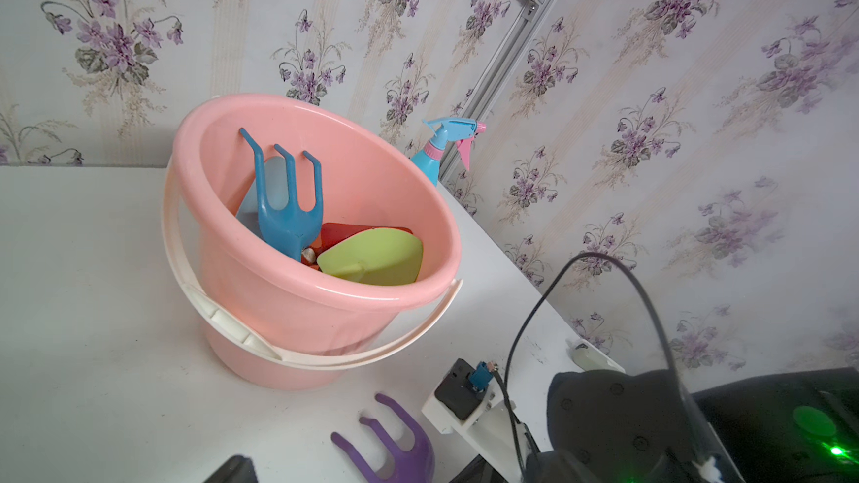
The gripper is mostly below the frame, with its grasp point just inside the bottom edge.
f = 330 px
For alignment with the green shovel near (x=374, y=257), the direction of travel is left.
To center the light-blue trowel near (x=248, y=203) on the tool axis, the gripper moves 5 inches left and 1 inch up.
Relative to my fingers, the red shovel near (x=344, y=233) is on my left.
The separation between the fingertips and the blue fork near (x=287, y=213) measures 10 inches.
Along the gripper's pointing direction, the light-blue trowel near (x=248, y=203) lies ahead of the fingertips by 9 inches.
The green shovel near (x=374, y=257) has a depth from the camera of 12 inches.
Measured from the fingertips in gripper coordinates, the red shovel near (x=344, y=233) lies 2 inches left, 1 inch down and 10 inches forward.
